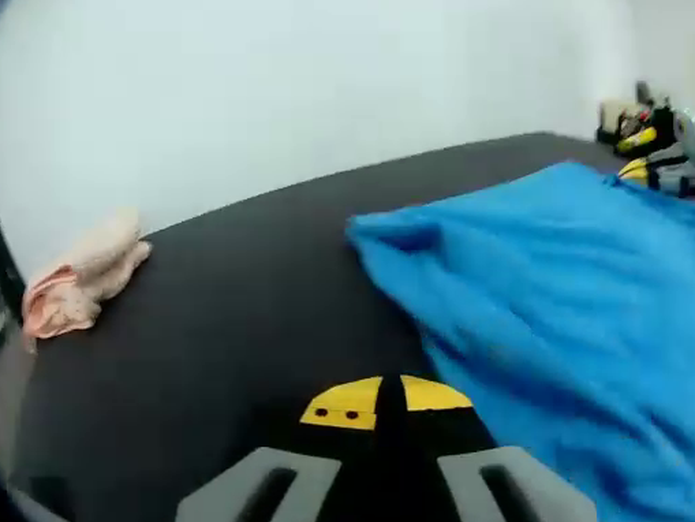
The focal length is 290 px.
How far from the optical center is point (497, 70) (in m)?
0.507

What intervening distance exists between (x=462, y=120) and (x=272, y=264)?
1.723 feet

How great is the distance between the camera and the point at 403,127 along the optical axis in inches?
19.57

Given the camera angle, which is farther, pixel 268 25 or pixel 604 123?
pixel 604 123

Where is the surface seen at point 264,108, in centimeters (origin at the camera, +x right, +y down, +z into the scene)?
(-13.5, -23.1, 39.0)

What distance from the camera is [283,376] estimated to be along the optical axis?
138 mm

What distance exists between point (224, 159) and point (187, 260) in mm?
198

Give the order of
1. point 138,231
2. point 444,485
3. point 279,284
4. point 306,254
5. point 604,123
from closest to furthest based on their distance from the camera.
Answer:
point 444,485, point 279,284, point 306,254, point 138,231, point 604,123

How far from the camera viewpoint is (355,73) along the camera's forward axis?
415 millimetres

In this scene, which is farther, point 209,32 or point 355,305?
point 209,32

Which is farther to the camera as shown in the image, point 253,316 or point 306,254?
point 306,254

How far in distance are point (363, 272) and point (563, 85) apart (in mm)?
974

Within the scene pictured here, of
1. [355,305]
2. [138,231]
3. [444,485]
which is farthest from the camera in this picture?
[138,231]

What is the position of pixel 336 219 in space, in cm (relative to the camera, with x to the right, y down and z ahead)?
(-1.2, -4.3, 29.8)

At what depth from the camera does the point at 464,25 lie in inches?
16.81

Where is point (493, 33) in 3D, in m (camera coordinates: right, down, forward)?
(0.324, -0.538, 0.456)

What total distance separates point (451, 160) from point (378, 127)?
0.144m

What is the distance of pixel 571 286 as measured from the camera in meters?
0.131

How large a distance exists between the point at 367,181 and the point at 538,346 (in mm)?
343

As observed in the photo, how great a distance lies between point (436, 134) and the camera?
0.530 metres

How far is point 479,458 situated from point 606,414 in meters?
0.076

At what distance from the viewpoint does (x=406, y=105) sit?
0.477m

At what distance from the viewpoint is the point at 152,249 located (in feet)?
1.093
